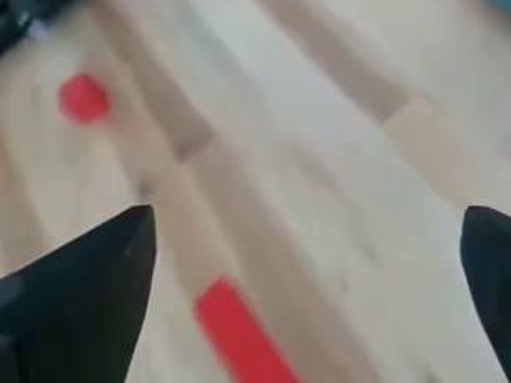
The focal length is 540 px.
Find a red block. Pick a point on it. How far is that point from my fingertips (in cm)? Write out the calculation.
Where the fingertips would meet: at (312, 231), depth: about 10.9 cm
Red block: at (259, 370), depth: about 31.9 cm
Ahead = object depth - fingertip depth = 31.9 - 10.9 = 21.0 cm
Right of the fingertips: about -1.1 cm
Down from the fingertips: about 11.8 cm
Straight-line distance = sqrt(ahead^2 + right^2 + down^2) = sqrt(21.0^2 + (-1.1)^2 + 11.8^2) = 24.1 cm
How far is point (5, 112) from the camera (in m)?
0.563
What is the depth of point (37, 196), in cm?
48.3
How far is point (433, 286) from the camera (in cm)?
31.3
